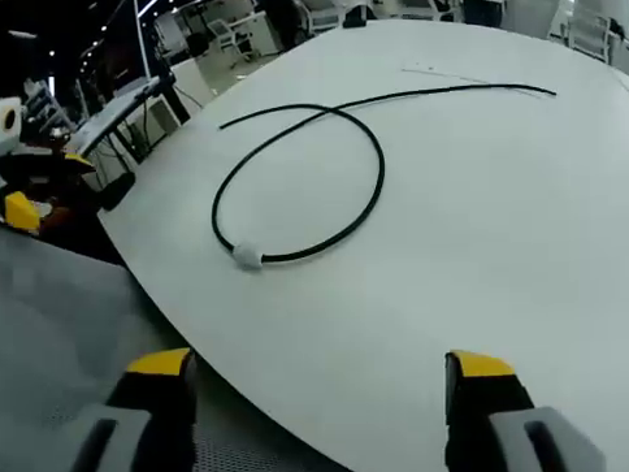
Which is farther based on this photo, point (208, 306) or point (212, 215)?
point (212, 215)

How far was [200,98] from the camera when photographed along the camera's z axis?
6.007 ft

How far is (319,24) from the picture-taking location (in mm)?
2178

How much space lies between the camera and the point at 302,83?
0.525 metres

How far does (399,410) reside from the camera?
0.508 feet

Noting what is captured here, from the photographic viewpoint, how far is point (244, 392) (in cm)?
19.1

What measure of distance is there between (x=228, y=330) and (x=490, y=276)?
23.4 cm

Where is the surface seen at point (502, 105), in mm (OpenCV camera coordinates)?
(292, -205, 318)

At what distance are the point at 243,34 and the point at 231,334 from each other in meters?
4.802

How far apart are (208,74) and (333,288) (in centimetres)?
515.5

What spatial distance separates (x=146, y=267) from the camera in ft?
1.039

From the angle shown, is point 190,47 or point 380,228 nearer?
point 380,228

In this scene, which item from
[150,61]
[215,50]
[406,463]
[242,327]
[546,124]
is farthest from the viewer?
[215,50]

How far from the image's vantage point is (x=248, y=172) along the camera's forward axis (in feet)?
1.205

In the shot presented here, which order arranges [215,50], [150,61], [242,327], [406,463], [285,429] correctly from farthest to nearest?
[215,50]
[150,61]
[242,327]
[285,429]
[406,463]

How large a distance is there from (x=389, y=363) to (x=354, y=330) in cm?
3.8

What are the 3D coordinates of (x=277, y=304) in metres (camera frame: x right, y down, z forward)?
(-0.033, 0.060, 0.234)

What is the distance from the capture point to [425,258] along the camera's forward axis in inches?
8.64

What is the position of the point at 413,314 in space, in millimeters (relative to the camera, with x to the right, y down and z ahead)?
(76, 60, 195)

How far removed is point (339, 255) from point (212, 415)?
0.606ft

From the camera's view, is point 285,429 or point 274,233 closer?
point 285,429

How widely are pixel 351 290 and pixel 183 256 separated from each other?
0.207 m

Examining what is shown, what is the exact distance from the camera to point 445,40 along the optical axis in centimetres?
54.6
